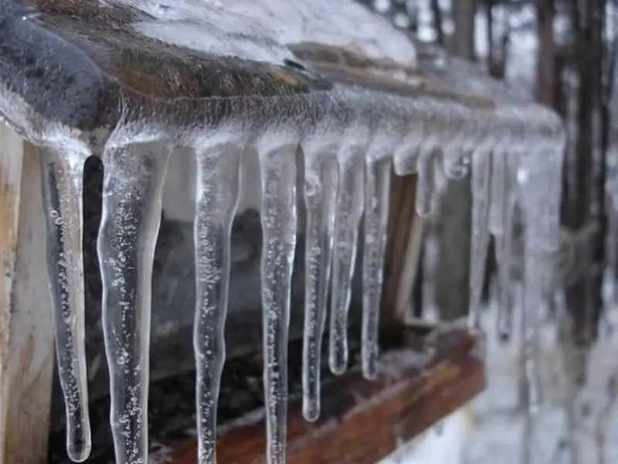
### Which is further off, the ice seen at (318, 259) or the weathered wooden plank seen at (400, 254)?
the weathered wooden plank

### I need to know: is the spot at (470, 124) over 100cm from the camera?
no

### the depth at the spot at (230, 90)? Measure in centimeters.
44.4cm

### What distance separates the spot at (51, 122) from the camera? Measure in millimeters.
405mm

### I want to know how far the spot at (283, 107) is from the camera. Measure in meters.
0.469m

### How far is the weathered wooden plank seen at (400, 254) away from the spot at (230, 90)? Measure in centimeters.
34.5cm

